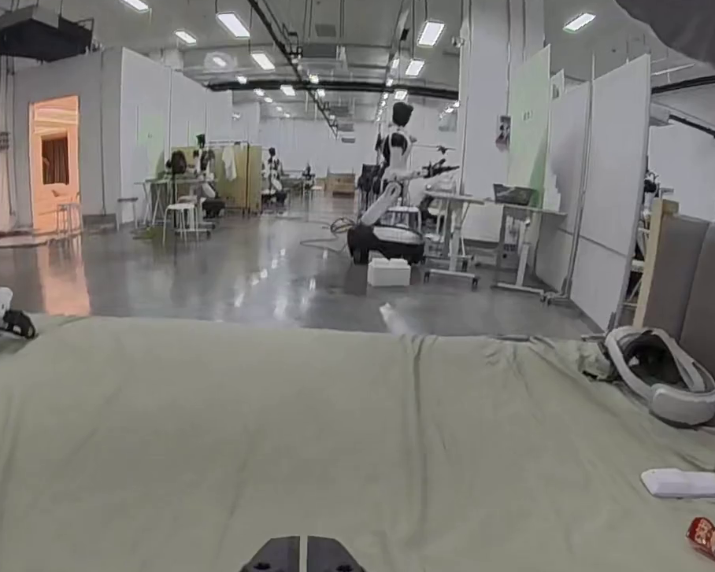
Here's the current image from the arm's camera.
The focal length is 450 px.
Operator: How far does the camera sit from the spot at (360,245)? Give it in m.
Robot: 4.15m
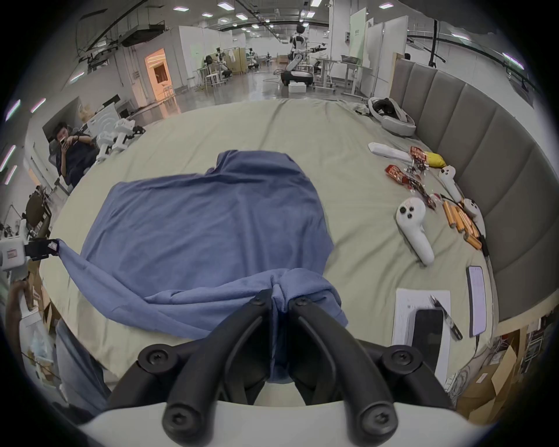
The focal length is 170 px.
Operator: How far does the camera sit from the spot at (419,175)? Give it in m.
Robot: 0.35m
